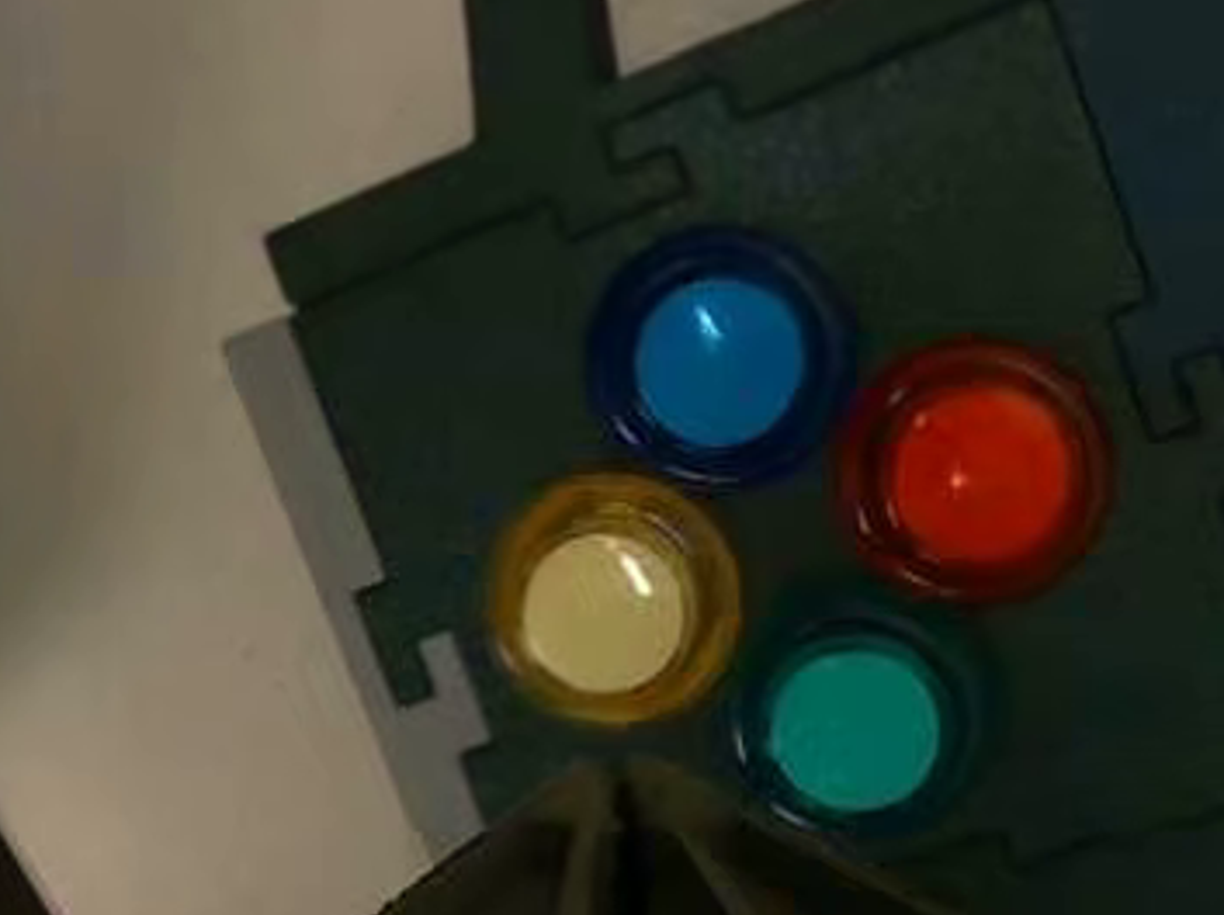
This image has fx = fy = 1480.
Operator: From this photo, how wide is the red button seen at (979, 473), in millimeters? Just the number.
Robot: 32
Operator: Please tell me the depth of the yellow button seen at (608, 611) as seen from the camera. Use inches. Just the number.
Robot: 7.5
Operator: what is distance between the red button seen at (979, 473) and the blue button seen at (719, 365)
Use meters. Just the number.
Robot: 0.034
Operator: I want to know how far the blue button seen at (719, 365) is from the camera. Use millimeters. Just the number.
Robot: 181
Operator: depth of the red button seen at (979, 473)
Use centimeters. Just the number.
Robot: 17.6
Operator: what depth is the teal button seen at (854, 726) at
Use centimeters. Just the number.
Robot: 18.3
